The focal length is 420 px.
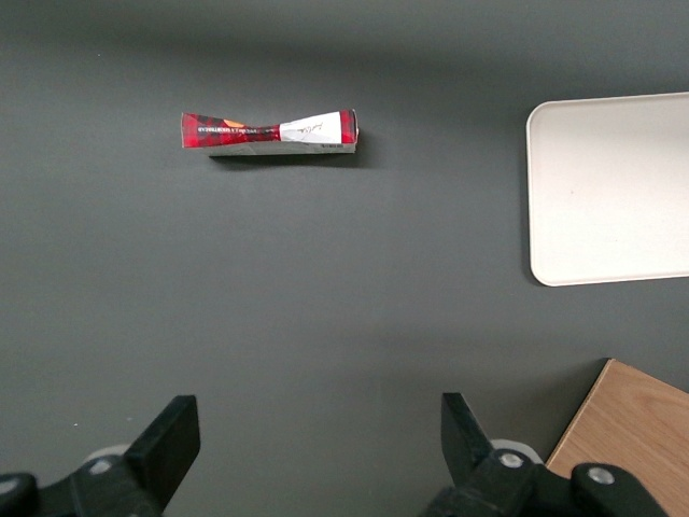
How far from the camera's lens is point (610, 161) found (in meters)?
0.60

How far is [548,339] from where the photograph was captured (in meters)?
0.63

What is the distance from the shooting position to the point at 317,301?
2.049 ft

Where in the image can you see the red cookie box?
(270, 131)

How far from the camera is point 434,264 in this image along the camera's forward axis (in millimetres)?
620

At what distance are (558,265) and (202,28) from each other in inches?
24.31

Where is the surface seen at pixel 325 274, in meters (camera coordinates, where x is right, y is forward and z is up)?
(-0.033, 0.621, -0.015)

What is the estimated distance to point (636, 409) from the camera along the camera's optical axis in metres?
0.56

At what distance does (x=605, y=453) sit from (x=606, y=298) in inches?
8.59

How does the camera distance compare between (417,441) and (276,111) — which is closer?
(276,111)

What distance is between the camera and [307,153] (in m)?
0.60

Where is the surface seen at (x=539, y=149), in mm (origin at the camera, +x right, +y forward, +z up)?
(279, 603, 167)

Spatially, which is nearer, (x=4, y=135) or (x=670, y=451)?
(x=670, y=451)

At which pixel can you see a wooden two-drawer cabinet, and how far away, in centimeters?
(634, 432), 54.3 centimeters

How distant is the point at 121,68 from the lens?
23.28 inches

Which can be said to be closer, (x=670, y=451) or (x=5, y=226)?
(x=670, y=451)

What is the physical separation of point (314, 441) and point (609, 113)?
0.66 metres

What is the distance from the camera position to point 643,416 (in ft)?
1.79

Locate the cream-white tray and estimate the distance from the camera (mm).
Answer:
(614,190), 609 mm

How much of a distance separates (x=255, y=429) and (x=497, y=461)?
0.60 m
